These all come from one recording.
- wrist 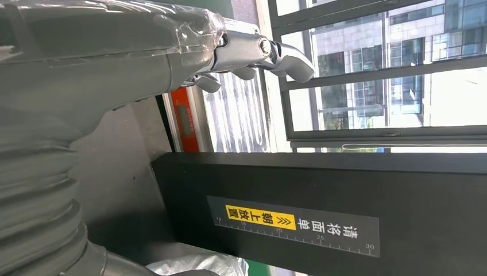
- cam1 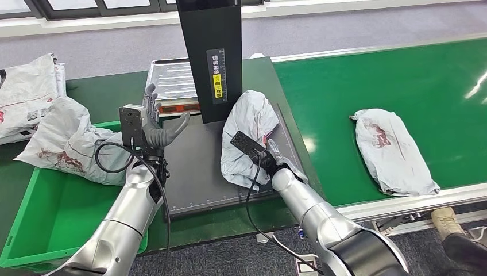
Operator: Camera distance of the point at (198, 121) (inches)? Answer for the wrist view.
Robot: 16
